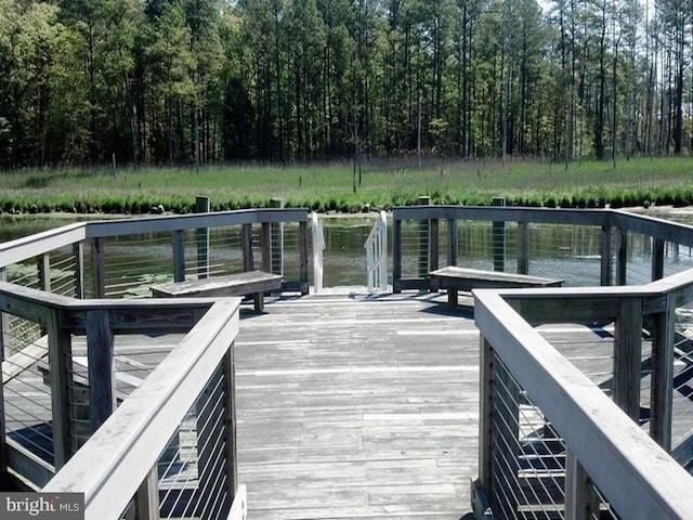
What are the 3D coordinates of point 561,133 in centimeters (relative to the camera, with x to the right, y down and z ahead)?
(1498, -879, 5528)

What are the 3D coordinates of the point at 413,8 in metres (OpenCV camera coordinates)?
(3.89, -14.69, 46.28)

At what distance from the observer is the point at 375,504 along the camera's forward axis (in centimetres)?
321

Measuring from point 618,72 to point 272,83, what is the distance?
2239cm

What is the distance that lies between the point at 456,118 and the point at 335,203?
1239 inches

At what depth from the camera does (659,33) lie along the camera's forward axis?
1999 inches

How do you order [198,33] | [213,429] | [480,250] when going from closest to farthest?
[213,429]
[480,250]
[198,33]

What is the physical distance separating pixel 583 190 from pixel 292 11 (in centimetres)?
2841

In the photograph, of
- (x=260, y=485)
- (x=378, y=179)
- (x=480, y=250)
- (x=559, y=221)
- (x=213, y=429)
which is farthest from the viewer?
(x=378, y=179)

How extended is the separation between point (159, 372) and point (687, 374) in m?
3.57

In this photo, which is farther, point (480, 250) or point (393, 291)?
point (480, 250)

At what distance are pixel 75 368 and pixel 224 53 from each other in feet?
154

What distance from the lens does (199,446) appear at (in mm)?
2674

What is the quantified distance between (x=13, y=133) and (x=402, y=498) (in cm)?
4307

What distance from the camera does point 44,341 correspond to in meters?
5.86

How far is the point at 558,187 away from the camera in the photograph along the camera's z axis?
910 inches

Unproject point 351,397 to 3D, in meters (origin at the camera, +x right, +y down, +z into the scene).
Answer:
(0.03, 0.79, 4.58)

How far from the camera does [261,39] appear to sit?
153 ft

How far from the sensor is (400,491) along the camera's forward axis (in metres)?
3.33

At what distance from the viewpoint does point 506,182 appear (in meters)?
24.6

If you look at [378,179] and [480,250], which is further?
[378,179]

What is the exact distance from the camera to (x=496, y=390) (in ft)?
9.27

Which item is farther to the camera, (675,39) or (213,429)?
(675,39)
